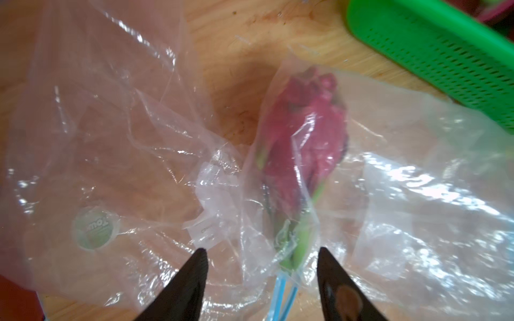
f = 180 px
Input: Estimate the straight-line distance from the gripper tips to the green basket at pixel (x=456, y=52). Answer in a sentence.
Output: The gap between the jaw tips and the green basket at pixel (x=456, y=52) is about 26.7cm.
